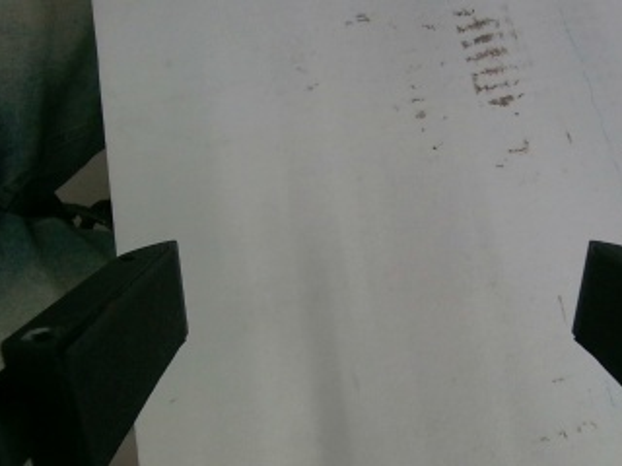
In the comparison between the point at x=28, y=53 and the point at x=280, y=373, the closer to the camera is the point at x=280, y=373.
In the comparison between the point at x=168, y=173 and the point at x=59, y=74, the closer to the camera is the point at x=168, y=173.
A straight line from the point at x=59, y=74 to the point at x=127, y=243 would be 26.1 centimeters long.
